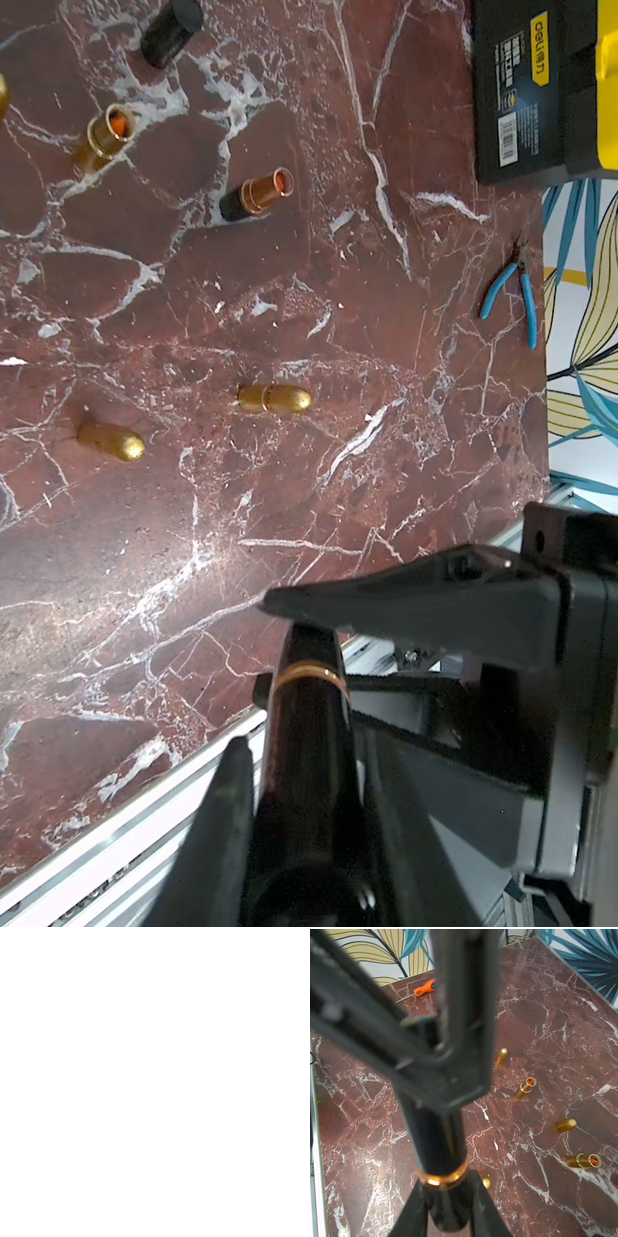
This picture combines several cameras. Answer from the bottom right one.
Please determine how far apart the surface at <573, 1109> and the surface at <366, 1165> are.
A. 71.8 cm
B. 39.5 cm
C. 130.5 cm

B

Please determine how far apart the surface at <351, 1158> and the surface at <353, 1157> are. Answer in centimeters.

0.4 cm

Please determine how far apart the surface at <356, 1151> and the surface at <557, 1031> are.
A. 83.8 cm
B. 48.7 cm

B

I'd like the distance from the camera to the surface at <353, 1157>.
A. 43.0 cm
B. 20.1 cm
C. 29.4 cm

C

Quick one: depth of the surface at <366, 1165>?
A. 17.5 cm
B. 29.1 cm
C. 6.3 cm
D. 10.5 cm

B

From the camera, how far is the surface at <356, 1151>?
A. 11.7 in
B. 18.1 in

A

